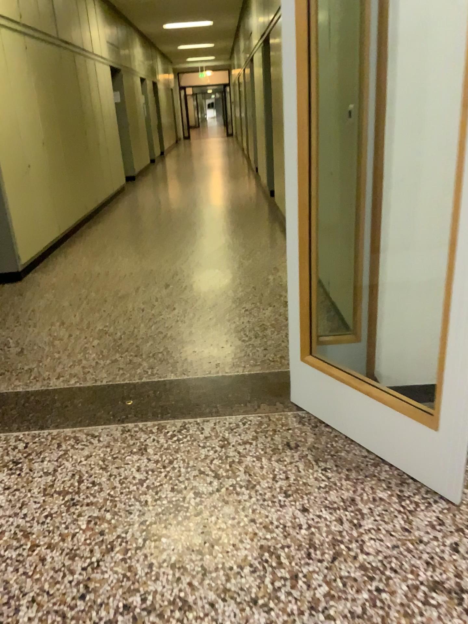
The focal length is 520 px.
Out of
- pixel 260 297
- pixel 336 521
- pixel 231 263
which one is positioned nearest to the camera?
pixel 336 521

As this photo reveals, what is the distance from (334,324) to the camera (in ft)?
10.3

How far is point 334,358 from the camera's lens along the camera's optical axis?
2.65 metres

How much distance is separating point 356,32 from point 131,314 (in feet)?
7.70

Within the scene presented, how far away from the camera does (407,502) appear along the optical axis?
189 centimetres

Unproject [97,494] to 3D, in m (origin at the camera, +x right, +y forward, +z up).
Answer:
(-0.53, 2.04, -0.74)

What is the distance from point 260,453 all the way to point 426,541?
737 mm

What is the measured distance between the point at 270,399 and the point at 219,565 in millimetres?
1039

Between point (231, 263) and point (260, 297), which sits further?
point (231, 263)

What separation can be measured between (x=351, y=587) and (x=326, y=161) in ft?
7.89

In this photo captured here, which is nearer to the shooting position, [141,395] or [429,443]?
[429,443]

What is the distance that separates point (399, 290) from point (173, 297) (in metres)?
2.21

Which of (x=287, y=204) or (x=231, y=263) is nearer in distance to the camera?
(x=287, y=204)

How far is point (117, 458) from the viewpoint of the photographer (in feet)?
7.38

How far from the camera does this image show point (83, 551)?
1783mm

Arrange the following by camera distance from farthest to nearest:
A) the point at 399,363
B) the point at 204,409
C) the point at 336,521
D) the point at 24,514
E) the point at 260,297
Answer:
the point at 260,297, the point at 204,409, the point at 399,363, the point at 24,514, the point at 336,521

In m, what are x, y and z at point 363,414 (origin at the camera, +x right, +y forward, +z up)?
(0.54, 2.15, -0.45)

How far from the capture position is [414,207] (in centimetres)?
221

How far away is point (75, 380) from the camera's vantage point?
296cm

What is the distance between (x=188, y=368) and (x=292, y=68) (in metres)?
1.68

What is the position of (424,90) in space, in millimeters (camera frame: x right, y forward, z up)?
(743, 2025, 836)

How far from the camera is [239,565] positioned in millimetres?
1687

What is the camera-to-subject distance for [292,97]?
2045 mm
